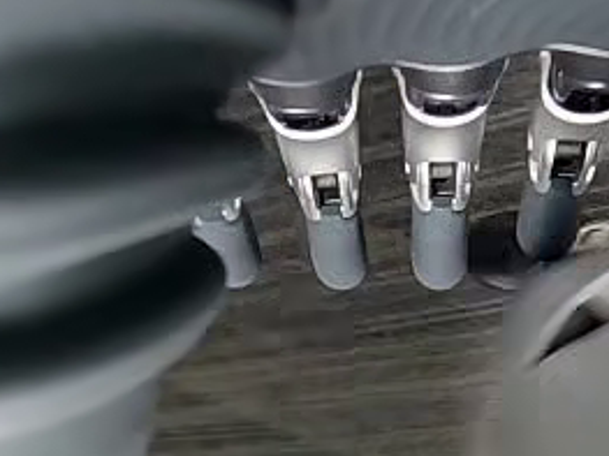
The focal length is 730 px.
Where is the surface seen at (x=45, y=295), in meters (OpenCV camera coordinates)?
(-0.021, 0.006, 0.063)

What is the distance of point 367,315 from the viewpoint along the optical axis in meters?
0.685

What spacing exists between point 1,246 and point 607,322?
0.324 ft

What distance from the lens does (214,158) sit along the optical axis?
0.073 meters

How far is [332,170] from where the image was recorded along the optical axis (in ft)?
0.587

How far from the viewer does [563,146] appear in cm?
16.6

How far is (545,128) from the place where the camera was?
0.161 metres

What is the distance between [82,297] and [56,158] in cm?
1.2

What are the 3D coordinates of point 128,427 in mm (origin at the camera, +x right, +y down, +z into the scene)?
(-18, 20, 74)

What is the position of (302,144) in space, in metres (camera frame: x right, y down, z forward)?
(0.000, -0.018, 0.172)

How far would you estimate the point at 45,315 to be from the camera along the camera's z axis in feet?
0.208

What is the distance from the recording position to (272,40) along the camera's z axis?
0.077 meters

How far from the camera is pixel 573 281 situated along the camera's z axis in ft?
0.442

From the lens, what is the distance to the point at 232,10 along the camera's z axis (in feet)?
0.226
